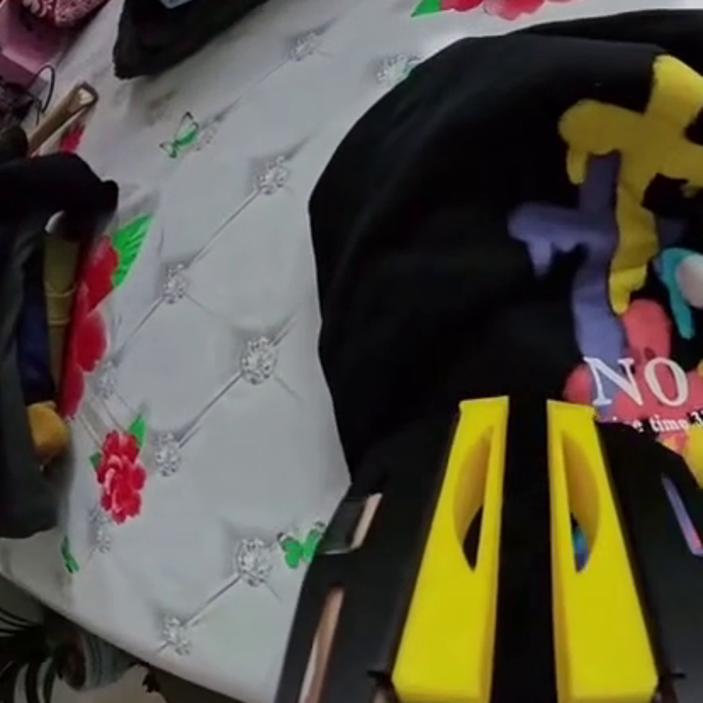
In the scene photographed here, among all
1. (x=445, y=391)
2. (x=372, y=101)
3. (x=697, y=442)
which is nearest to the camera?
(x=697, y=442)

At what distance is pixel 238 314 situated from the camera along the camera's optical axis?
463 millimetres

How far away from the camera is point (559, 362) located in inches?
9.58

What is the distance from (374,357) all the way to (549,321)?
0.350 feet

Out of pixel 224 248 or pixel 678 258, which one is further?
pixel 224 248

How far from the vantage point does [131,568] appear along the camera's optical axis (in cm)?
50.1

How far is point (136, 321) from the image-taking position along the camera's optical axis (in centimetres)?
55.2

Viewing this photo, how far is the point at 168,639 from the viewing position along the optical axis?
0.459 metres

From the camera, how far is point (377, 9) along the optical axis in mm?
476

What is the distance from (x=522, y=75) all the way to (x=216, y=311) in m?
0.347

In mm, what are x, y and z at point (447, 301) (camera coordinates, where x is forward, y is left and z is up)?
(271, -53, 29)

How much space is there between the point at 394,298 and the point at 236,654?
361mm

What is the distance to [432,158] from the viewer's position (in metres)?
0.267

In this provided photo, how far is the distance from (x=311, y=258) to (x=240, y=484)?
0.673 ft

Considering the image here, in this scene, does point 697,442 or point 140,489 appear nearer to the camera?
point 697,442

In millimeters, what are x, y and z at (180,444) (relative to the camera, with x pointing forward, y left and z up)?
(478, 175, -86)

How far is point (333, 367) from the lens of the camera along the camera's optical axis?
0.321 m

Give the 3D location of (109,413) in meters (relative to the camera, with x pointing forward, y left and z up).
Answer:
(0.557, 0.294, -0.064)

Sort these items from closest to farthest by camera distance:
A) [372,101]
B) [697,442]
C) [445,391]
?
[697,442] → [445,391] → [372,101]

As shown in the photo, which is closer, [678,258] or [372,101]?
[678,258]

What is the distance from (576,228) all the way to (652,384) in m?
0.106

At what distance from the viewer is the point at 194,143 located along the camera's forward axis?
1.871 feet

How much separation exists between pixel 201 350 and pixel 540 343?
1.126 ft
